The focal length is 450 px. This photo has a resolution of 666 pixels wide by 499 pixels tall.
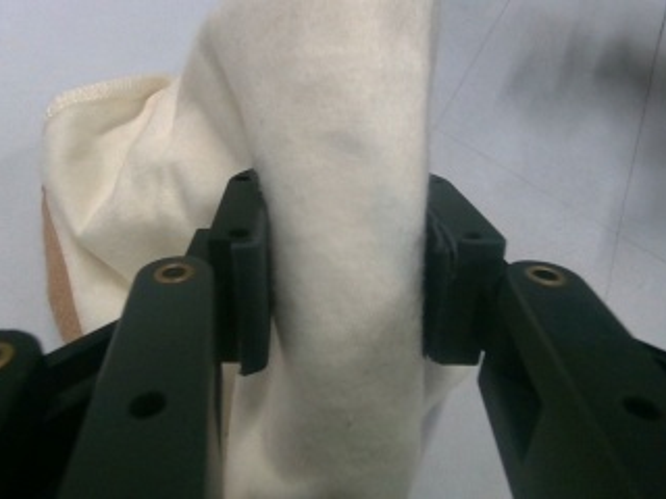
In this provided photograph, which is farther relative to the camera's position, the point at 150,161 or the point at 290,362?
the point at 150,161

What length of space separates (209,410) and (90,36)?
195mm

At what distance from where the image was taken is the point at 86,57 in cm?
17.9

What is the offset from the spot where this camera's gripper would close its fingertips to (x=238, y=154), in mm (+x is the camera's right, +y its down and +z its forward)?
(-21, -19, 3)

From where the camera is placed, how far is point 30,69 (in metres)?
0.169

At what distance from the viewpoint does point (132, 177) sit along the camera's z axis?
0.126 meters

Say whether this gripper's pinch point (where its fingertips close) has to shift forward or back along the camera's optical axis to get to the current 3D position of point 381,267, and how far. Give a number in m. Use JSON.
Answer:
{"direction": "back", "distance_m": 0.021}

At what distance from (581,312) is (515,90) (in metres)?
0.202

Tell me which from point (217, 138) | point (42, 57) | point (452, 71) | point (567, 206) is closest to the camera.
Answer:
point (217, 138)

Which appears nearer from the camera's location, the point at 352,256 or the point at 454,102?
the point at 352,256

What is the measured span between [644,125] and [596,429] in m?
0.261

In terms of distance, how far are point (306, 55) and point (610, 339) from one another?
0.068 meters

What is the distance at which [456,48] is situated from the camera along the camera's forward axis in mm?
246

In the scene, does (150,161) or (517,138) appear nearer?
(150,161)

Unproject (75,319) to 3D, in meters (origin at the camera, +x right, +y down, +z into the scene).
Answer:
(-0.075, 0.020, 0.127)

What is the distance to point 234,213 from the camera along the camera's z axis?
90 mm

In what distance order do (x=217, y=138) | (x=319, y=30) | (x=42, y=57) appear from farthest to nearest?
1. (x=42, y=57)
2. (x=217, y=138)
3. (x=319, y=30)

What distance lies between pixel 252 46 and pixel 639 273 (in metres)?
0.190

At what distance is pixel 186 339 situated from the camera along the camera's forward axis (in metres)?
0.061

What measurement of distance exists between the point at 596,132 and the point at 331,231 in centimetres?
21.3

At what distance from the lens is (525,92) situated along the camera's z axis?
0.795 ft

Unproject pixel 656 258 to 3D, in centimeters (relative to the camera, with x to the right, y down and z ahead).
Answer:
(14.1, 0.4, 20.6)

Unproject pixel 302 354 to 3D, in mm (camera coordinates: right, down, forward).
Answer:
(-6, 21, 89)

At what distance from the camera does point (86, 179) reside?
14.2cm

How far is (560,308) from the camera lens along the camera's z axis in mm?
71

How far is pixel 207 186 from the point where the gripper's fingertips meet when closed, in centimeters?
3.4

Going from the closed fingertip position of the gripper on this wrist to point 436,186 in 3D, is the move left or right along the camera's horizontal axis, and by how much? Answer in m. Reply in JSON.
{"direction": "right", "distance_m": 0.027}
